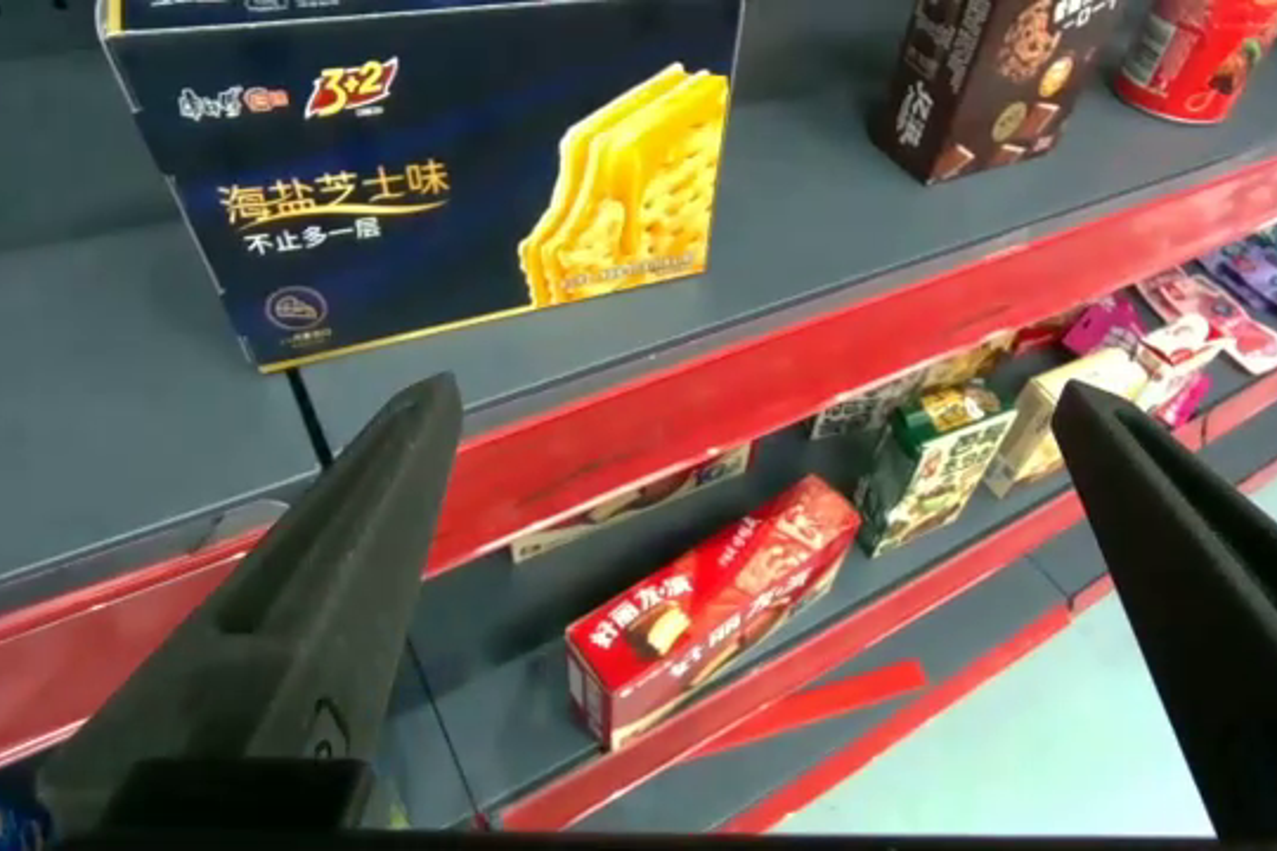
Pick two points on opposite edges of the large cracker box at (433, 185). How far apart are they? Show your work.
True size: about 15.2 cm
Opposite edges: (171, 185), (715, 185)
Apparent size = 715 - 171 = 544 px
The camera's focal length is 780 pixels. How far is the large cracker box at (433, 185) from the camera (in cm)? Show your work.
Depth = focal length * true size / apparent size = 780 * 15.2 / 544 = 21.8 cm
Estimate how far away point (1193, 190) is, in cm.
38.5
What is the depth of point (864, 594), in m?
0.654
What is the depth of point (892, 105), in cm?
34.8
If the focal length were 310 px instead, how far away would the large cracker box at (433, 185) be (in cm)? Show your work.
Depth = focal length * true size / apparent size = 310 * 15.2 / 544 = 8.7 cm
